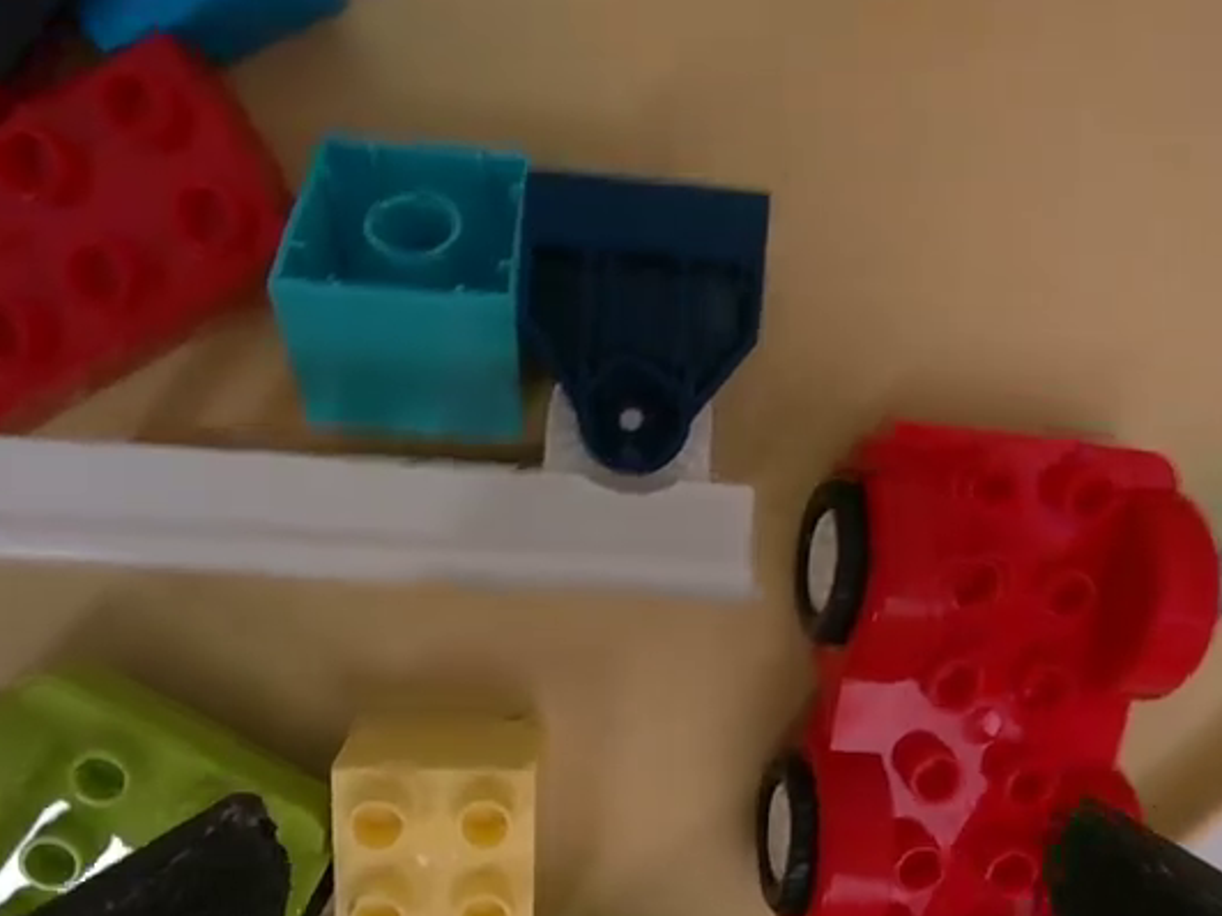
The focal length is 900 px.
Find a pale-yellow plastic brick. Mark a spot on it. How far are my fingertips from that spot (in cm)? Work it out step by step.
Where the fingertips would meet: pixel (661, 848), depth ~ 9.5 cm
Pale-yellow plastic brick: pixel (433, 857), depth ~ 14.4 cm
Forward = object depth - fingertip depth = 14.4 - 9.5 = 4.9 cm
Right of the fingertips ~ -3.7 cm
Down from the fingertips ~ 2.0 cm
Straight-line distance = sqrt(forward**2 + right**2 + down**2) = sqrt(4.9**2 + (-3.7)**2 + 2.0**2) = 6.5 cm
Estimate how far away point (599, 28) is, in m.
0.143
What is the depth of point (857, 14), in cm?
14.6
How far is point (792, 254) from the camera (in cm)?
15.3
